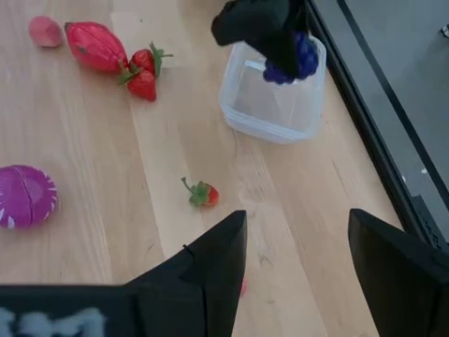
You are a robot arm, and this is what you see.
### If the camera rolled a half turn around its lens axis, which side of the image would the red fruit near (96, 48) be on, right or left?
Right

### If this photo were printed on thin paper and viewed through the back against a light, would the red fruit near (96, 48) appear to the right or left of the magenta-striped ball near (16, 200)?
Left

### From the camera's view, which way should the gripper move to get away from the small strawberry near (205, 195): right or left?
Right

### Viewed from the camera, which direction does the small strawberry near (205, 195) move if it trades places with the small pink fruit near (45, 29): left or right?
Left

### Cropping slivers off the image's lower edge, which object is lost sooner, the red fruit near (96, 48) or the magenta-striped ball near (16, 200)?
The magenta-striped ball

### Suppose the magenta-striped ball near (16, 200) were carried across to the other side of the gripper. Would the gripper then be to the right of it, as the camera sees it?
No

